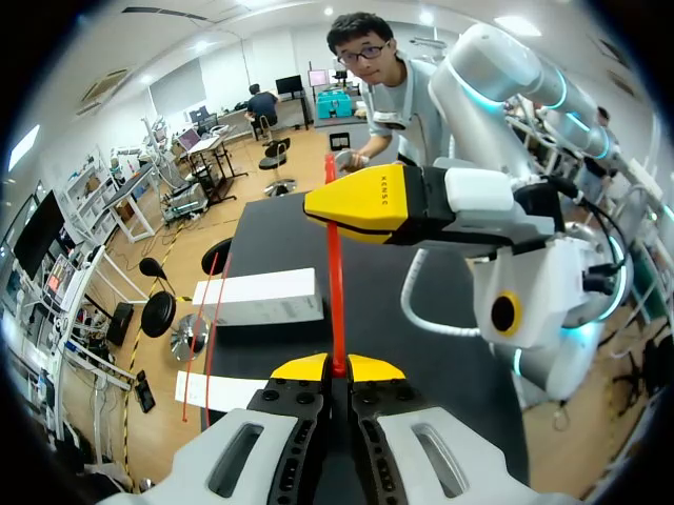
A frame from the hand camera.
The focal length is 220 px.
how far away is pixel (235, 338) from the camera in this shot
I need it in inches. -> approximately 18.1 inches
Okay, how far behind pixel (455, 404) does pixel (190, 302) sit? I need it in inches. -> approximately 44.9 inches
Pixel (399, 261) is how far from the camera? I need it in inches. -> approximately 22.4 inches
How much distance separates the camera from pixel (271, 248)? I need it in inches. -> approximately 25.2 inches
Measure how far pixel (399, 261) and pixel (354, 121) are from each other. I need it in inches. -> approximately 55.6 inches
